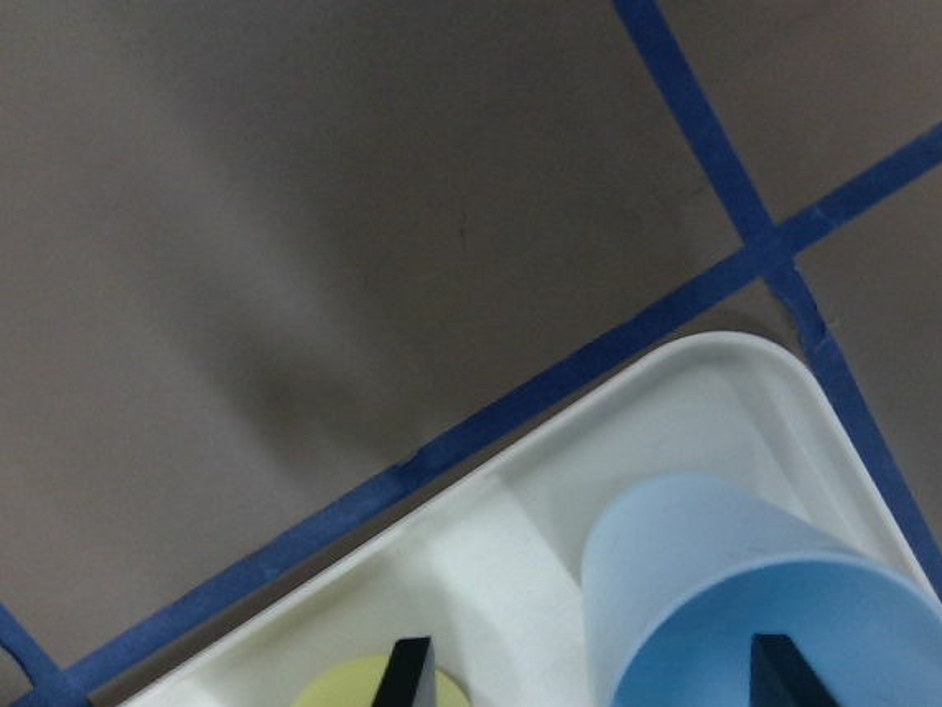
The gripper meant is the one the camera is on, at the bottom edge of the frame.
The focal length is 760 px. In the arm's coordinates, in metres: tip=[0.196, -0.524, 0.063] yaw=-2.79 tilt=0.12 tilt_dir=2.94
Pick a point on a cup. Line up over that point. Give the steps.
Cup: pixel (694, 564)
Going straight down, the gripper lands at: (590, 672)
Gap right in the image ≈ 0.020 m
Gap up in the image ≈ 0.026 m
Image right, in the arm's axes = (cos(yaw), sin(yaw)) = (cos(-2.79), sin(-2.79)) = (-0.939, -0.344)
Image up, in the arm's axes = (-sin(yaw), cos(yaw)) = (0.344, -0.939)
Move = gap right × image right + gap up × image up = 0.020 × (-0.939, -0.344) + 0.026 × (0.344, -0.939) = (-0.010, -0.031) m
Target = tip + move = (0.196, -0.524) + (-0.010, -0.031) = (0.186, -0.555) m
Length of the move = √((-0.010)² + (-0.031)²) = 0.033 m
Lined up to begin with (within 0.02 m)? 0.033 ≥ 0.02, so no
